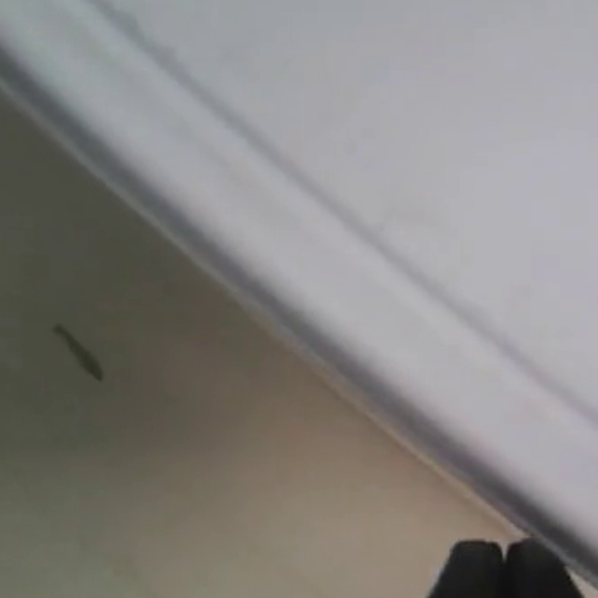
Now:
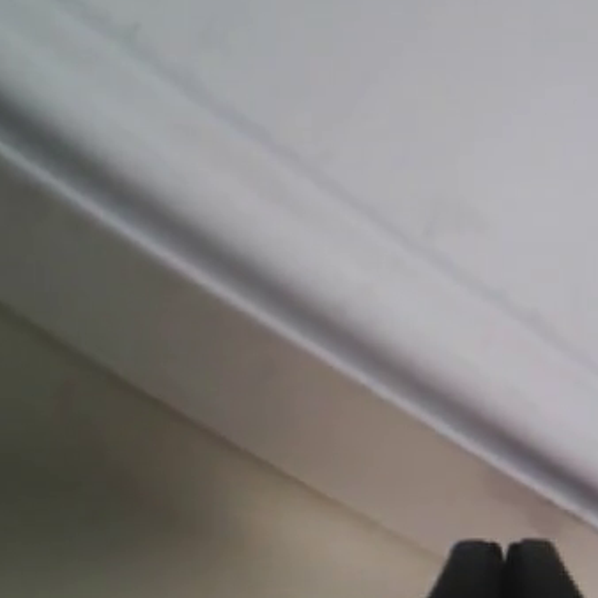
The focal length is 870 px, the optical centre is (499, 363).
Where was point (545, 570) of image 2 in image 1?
on the gripper
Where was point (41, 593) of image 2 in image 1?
out of view
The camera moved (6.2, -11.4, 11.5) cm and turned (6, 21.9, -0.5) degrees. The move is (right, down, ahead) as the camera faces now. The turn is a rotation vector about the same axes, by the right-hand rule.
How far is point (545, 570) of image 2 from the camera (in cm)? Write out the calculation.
Same point in image 1: it moves with the camera, so can't triangulate
Estimated depth ≈ 10.6 cm
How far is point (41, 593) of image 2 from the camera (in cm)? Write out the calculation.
Same point in image 1: out of view, so can't triangulate
Estimated depth ≈ 12.8 cm
